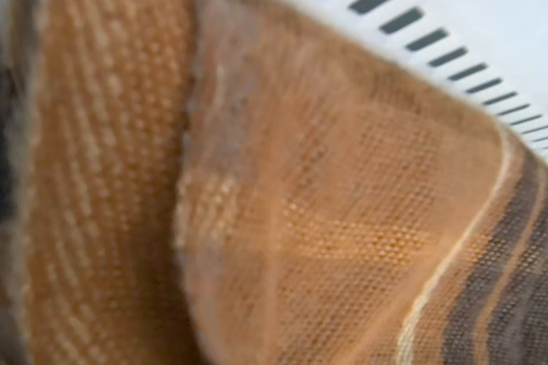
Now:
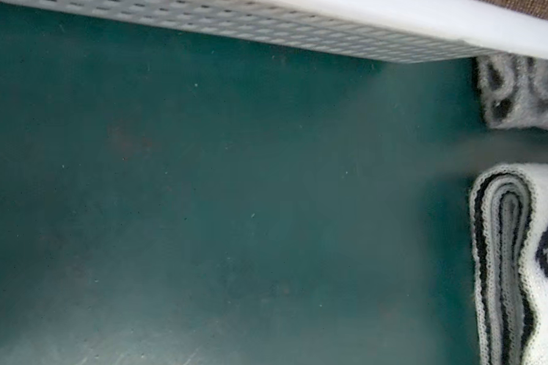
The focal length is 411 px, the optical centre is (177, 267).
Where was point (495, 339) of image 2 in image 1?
out of view
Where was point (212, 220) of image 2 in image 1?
out of view
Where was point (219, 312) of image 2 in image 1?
out of view
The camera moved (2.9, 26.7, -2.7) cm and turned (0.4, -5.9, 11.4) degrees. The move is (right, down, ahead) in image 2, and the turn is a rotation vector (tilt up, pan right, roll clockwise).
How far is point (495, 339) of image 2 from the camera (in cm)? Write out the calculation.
Match in image 1: out of view, so can't triangulate
Depth by eye ≈ 32.0 cm
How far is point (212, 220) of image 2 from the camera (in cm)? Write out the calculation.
Match in image 1: out of view, so can't triangulate
Depth by eye ≈ 21.1 cm
